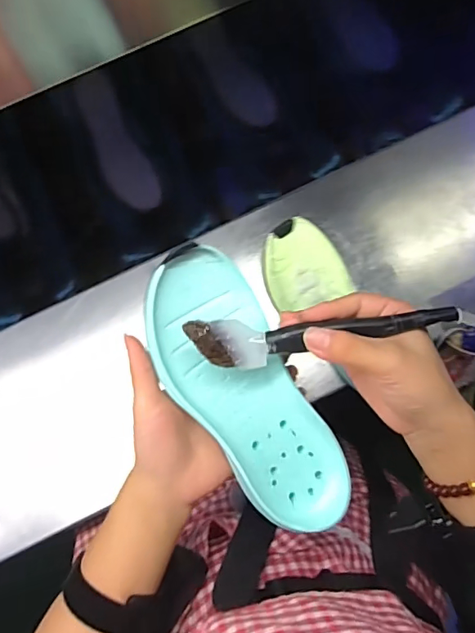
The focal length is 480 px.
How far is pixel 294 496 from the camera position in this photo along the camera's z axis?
0.34 m

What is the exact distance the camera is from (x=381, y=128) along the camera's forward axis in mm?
681

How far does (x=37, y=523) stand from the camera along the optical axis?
0.54m

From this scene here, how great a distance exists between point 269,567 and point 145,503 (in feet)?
0.46

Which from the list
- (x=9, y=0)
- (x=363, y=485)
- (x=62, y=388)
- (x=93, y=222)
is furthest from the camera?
(x=93, y=222)

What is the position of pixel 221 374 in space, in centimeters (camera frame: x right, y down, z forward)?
(-1.2, 4.2, 34.4)

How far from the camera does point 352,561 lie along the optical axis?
41.4 centimetres

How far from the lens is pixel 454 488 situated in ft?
1.03

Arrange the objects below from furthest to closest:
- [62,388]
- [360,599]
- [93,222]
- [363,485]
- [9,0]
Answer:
1. [93,222]
2. [62,388]
3. [363,485]
4. [9,0]
5. [360,599]

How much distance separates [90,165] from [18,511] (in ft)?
1.41

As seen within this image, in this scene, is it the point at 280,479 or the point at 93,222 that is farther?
the point at 93,222

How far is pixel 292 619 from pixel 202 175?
54.4 centimetres

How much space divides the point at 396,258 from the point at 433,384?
1.034ft

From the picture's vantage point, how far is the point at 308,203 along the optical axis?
1.926 feet

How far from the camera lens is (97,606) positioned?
13.16 inches

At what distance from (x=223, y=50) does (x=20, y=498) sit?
2.025ft

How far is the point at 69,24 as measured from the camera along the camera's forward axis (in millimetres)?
370

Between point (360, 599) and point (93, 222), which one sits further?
point (93, 222)

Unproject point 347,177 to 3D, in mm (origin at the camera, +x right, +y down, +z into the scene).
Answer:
(140, -176, 601)

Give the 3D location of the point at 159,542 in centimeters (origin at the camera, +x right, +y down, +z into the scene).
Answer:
(-5.4, 15.7, 33.6)

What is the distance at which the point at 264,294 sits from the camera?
0.58 metres

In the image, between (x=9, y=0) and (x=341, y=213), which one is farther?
(x=341, y=213)

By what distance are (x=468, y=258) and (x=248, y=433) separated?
0.38m
